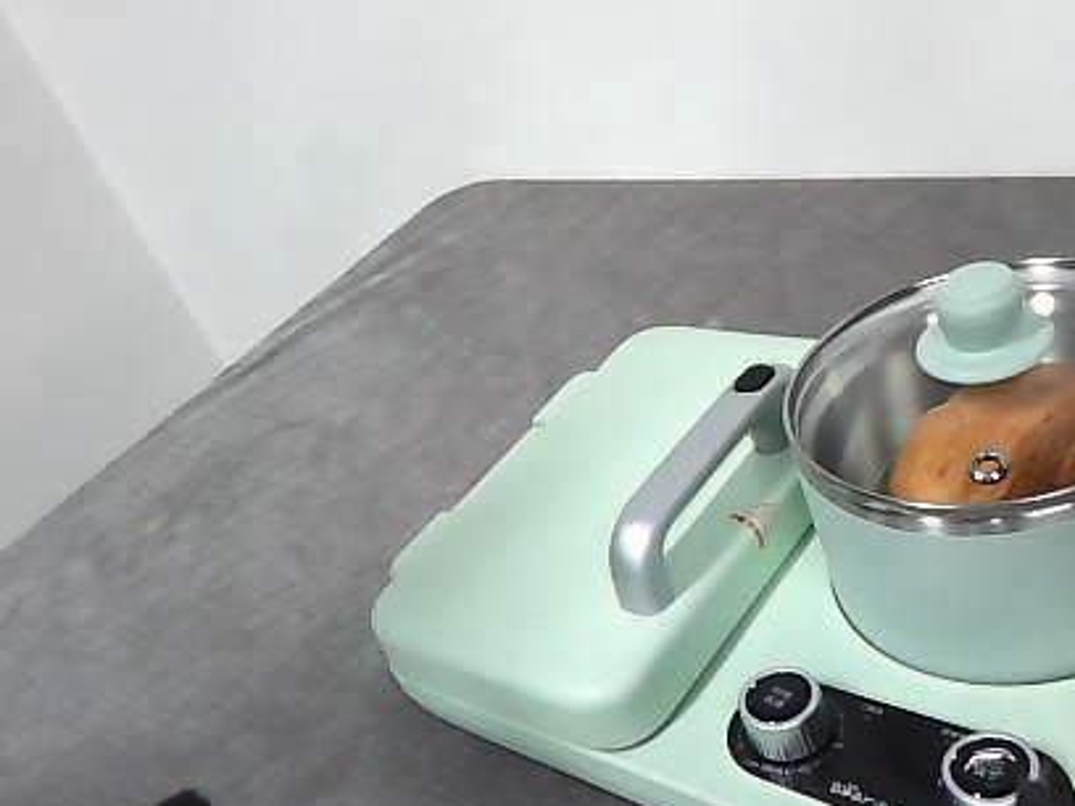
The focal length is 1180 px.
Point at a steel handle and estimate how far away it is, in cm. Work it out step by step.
Position in the image: (752, 406)
Edge pixels: (617, 597), (784, 366)
Apparent size = √((784 − 617)² + (597 − 366)²) = 285 px
Actual size ≈ 13.1 cm
Depth = focal length × actual size / apparent size = 1180 × 13.1 / 285 = 54.2 cm
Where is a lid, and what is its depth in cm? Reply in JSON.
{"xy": [978, 322], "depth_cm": 42.2}
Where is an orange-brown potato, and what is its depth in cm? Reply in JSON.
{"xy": [1055, 420], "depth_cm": 43.7}
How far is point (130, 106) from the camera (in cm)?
144.0
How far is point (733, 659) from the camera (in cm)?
50.7
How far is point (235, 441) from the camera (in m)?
0.921
